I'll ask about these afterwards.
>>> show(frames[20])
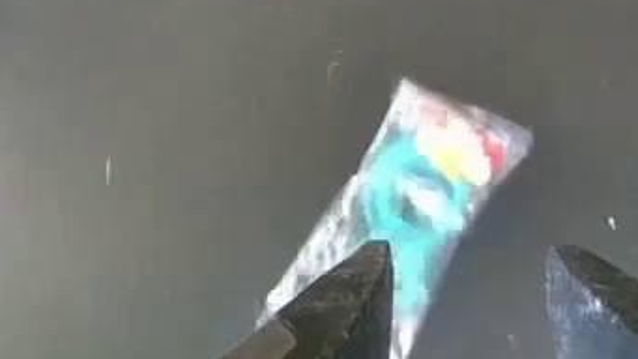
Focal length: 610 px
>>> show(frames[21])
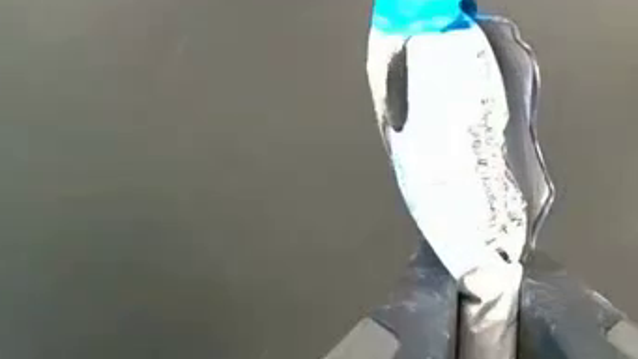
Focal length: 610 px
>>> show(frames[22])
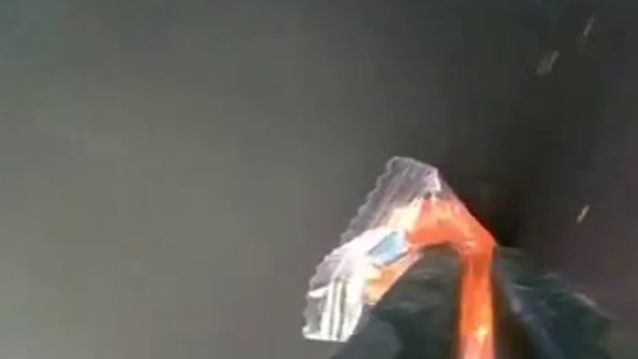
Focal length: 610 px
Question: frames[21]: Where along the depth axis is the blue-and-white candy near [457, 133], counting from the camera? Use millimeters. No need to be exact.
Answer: Around 89 mm.

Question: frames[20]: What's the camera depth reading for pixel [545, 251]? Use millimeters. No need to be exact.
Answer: Approximately 149 mm.

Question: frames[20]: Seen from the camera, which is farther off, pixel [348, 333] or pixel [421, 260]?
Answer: Looks like pixel [421, 260].

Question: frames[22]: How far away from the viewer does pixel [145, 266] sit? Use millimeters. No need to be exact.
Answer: About 119 mm.

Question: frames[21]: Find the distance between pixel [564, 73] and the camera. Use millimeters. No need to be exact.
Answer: Maybe 255 mm.

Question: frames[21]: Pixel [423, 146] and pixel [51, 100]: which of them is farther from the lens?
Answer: Probably pixel [51, 100].

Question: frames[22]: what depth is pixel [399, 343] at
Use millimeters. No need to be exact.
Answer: Somewhere near 67 mm.

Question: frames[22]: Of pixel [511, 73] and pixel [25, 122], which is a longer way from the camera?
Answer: That would be pixel [25, 122].

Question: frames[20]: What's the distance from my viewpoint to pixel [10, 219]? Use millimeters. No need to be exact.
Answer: About 175 mm from the camera.

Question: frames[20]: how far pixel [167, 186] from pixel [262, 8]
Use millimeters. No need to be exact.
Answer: They're about 52 mm apart.

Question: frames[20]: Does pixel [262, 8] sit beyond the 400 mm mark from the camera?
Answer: no

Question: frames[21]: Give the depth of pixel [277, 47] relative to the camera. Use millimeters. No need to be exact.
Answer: About 216 mm.

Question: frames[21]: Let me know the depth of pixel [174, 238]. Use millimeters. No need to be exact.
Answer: Depth: 192 mm.

